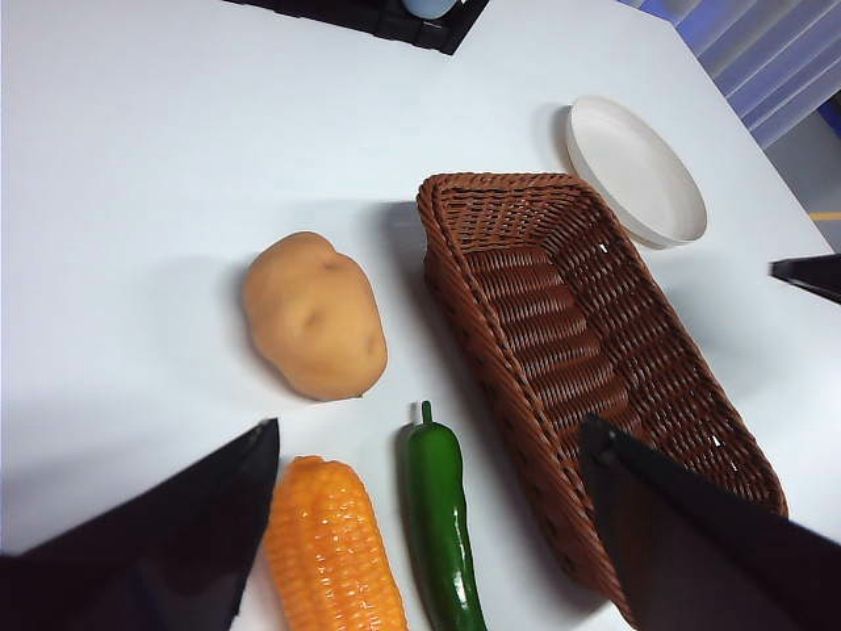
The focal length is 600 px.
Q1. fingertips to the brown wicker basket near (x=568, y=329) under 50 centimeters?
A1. Yes

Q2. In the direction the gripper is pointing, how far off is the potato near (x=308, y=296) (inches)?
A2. 6.3

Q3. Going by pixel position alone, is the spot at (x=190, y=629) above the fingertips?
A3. No

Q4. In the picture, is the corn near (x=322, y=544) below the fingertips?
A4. Yes

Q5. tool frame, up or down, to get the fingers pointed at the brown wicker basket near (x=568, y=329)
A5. down

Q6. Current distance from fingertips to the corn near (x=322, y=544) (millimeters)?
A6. 140

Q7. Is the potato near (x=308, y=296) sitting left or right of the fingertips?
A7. left

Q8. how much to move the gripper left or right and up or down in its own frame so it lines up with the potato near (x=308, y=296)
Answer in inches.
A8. 2.4 to the left; 0.8 down

